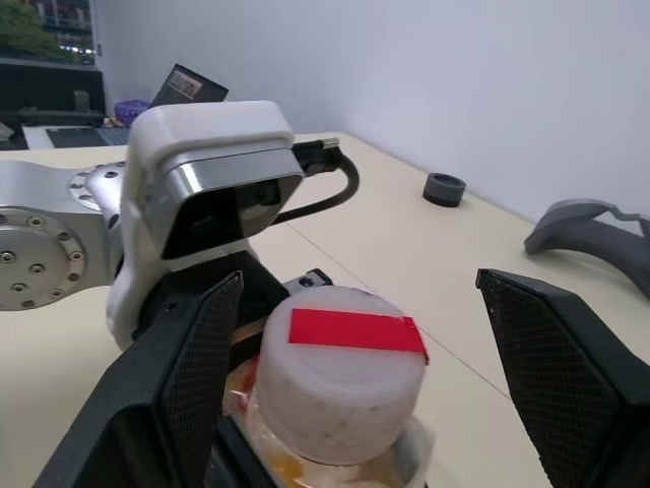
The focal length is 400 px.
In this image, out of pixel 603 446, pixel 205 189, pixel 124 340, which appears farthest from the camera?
pixel 124 340

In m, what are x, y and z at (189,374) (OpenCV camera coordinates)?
(-0.022, 0.022, 0.069)

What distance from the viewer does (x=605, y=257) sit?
21.47 inches

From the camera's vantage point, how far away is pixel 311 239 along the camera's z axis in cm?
48.1

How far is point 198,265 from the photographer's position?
0.161 m

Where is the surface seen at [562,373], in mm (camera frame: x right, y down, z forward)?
(43, 23, 70)

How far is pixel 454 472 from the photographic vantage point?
0.248 metres

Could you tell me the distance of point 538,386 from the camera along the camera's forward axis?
76 millimetres

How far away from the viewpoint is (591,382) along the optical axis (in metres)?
0.063

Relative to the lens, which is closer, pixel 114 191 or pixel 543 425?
pixel 543 425

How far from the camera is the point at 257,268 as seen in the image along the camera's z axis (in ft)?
0.546

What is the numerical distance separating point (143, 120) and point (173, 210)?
0.090ft

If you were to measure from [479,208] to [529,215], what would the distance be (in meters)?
0.081

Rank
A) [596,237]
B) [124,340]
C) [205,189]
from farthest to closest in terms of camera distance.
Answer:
[596,237] > [124,340] > [205,189]

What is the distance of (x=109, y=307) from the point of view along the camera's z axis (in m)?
0.166

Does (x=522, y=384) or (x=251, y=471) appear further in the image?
(x=251, y=471)

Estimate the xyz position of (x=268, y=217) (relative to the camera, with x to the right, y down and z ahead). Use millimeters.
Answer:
(-18, -10, 142)

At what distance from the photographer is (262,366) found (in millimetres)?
108

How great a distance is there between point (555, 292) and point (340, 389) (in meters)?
0.052

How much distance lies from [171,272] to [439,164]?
2.271 feet

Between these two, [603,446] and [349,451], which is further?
[349,451]

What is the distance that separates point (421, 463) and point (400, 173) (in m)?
0.678

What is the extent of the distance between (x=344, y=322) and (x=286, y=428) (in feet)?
0.103
